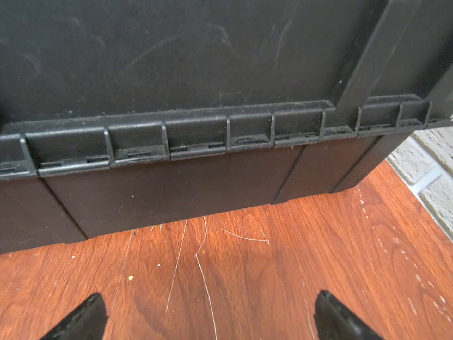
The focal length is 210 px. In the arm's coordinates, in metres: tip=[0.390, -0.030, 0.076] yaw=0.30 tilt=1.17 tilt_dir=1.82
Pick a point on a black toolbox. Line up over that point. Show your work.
Black toolbox: at (108, 114)
Going straight down, the gripper lands at: (203, 331)
Error right in the picture ≈ -0.053 m
Error up in the picture ≈ 0.060 m
Picture right, in the arm's axes = (cos(yaw), sin(yaw)) = (cos(0.30), sin(0.30)) = (0.955, 0.296)
Picture up, in the arm's axes = (-sin(yaw), cos(yaw)) = (-0.296, 0.955)
Move = error right · picture right + error up · picture up = -0.053 · (0.955, 0.296) + 0.060 · (-0.296, 0.955) = (-0.068, 0.042) m
New position = tip + move = (0.390, -0.030) + (-0.068, 0.042) = (0.322, 0.012) m
Length of the move = √((-0.068)² + 0.042²) = 0.080 m
Lined up before the move (within 0.02 m)? 0.080 ≥ 0.02, so no
